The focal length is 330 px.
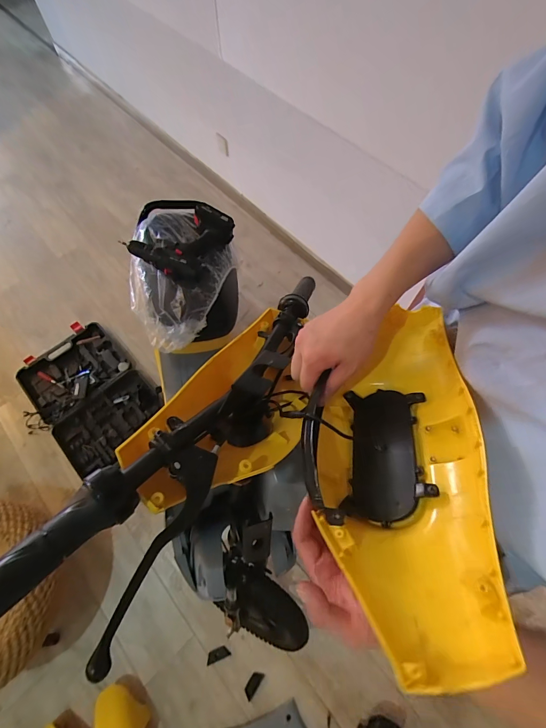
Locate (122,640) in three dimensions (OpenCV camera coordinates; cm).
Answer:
(-48.0, 87.8, 103.9)

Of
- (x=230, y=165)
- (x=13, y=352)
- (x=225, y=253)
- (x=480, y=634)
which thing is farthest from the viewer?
(x=230, y=165)

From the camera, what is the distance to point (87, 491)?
28.4 centimetres

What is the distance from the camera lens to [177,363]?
1.061 m

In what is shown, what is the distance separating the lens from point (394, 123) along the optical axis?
0.908m

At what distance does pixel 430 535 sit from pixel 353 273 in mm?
1476

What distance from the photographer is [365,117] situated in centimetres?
85.1

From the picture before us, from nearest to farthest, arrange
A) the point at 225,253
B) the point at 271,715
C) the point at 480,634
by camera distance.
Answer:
the point at 480,634 → the point at 225,253 → the point at 271,715

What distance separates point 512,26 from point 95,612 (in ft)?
6.231

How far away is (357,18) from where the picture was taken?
1.787ft

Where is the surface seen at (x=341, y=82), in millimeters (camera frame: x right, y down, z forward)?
(145, -598, 694)

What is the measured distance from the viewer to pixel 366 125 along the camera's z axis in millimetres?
882

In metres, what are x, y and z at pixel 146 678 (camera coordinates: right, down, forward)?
(-0.397, 0.982, 1.022)

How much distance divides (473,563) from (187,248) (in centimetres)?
80.6

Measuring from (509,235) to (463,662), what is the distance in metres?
0.325

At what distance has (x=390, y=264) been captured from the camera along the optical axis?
1.175ft

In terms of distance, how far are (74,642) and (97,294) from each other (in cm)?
144.1

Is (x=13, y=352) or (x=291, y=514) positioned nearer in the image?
(x=291, y=514)

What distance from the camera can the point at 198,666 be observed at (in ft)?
3.399

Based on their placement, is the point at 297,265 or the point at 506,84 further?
the point at 297,265

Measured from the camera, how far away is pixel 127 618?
1.060 metres

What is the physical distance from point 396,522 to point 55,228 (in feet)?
6.774

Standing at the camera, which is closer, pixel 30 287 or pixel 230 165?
pixel 30 287
